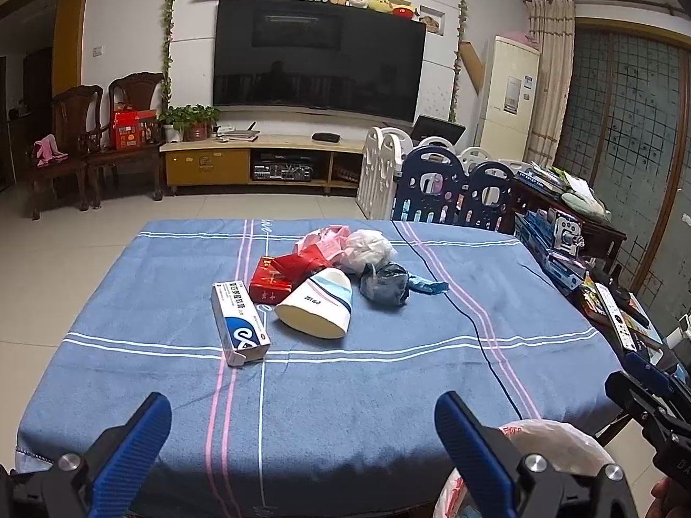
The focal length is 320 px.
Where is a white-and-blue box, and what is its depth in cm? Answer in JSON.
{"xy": [239, 322], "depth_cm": 37.1}
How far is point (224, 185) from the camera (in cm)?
230.2
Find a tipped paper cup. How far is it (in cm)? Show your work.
Location: (317, 306)
Edge pixels: (300, 283), (345, 335)
Size in the image = sqrt((345 - 300)^2 + (335 - 283)^2) = 69 px
Actual size ≈ 8.8 cm
Distance = focal length * actual size / size in the image = 320 * 8.8 / 69 = 40.8 cm
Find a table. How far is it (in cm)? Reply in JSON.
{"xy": [314, 414], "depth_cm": 30.2}
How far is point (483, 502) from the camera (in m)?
0.067
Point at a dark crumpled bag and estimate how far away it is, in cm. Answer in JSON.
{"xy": [385, 284], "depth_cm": 43.6}
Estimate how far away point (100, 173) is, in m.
2.141
